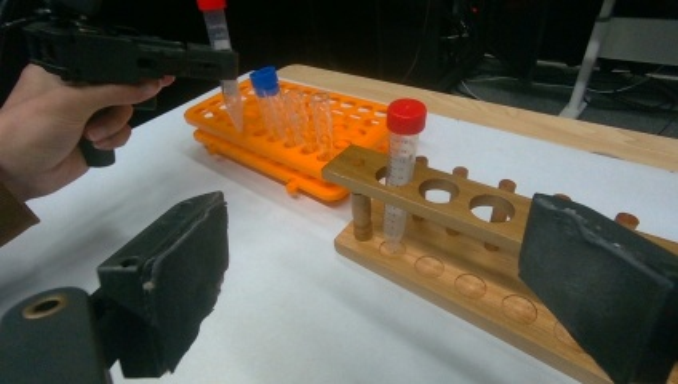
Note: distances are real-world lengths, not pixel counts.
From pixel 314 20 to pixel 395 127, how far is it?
1558mm

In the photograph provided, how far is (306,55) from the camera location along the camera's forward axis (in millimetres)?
1661

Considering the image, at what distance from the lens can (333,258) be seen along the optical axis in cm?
28.1

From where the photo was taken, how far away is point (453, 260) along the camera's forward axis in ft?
0.807

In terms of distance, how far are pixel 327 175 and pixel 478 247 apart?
12.3cm

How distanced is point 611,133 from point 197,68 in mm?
442

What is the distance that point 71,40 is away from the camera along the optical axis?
0.227 metres

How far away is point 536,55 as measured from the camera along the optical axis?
4.731ft

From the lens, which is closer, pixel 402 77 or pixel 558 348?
pixel 558 348

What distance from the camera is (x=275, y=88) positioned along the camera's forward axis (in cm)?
28.9

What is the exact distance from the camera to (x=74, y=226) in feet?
1.158

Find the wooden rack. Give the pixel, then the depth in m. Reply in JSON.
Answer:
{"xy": [472, 255], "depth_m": 0.247}

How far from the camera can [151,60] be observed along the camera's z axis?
0.830 ft

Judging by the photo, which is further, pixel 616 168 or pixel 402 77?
pixel 402 77

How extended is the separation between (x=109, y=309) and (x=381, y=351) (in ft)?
0.620

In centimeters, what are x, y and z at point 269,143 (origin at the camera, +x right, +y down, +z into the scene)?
(-6.7, -4.7, 33.8)

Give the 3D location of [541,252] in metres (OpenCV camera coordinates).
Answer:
(0.048, 0.014, 0.082)

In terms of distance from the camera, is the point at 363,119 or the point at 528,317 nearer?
the point at 528,317
